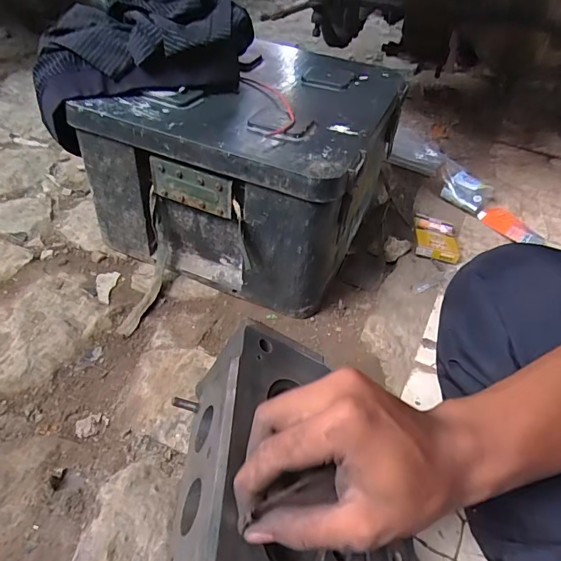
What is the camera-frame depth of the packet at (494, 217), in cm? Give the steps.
Opposite edges: (443, 180), (545, 242)
Physical size across the view ≈ 22.4 cm
Size in pixels = √((545 − 443)² + (242 − 180)²) = 119 px
Focal length ≈ 430 px
Distance = focal length × physical size ÷ size in pixels = 430 × 22.4 ÷ 119 = 80.9 cm
